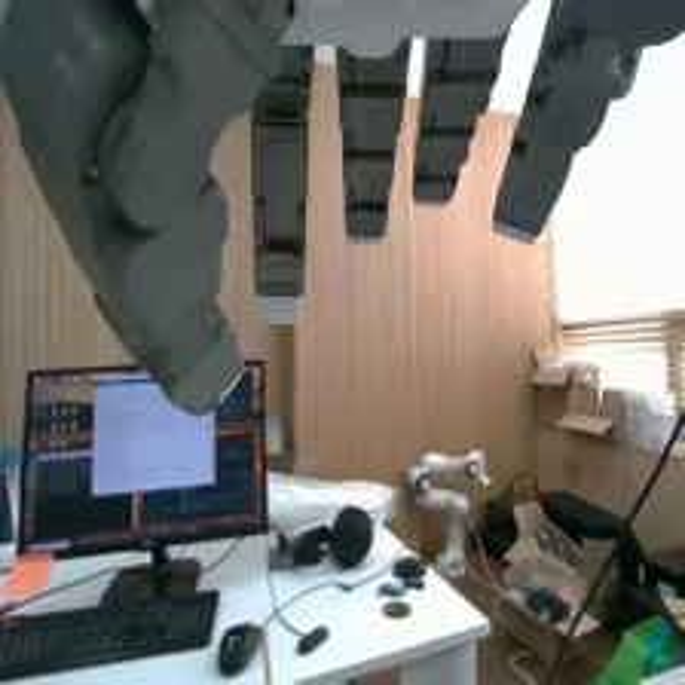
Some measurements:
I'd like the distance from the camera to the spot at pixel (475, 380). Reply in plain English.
Roughly 10.0 ft.
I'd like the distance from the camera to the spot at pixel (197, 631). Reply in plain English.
Roughly 2.6 ft.
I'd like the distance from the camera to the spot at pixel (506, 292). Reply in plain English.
Roughly 10.4 ft.
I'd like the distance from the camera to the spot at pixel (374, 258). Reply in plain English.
Roughly 9.1 ft.
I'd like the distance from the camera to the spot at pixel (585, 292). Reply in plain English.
Roughly 10.3 ft.
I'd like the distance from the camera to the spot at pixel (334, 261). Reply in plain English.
Roughly 8.8 ft.
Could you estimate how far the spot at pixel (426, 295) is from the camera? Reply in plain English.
The spot at pixel (426, 295) sits about 9.6 ft away.
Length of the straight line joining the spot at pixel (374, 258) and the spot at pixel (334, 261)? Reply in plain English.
Roughly 0.9 ft in a straight line.
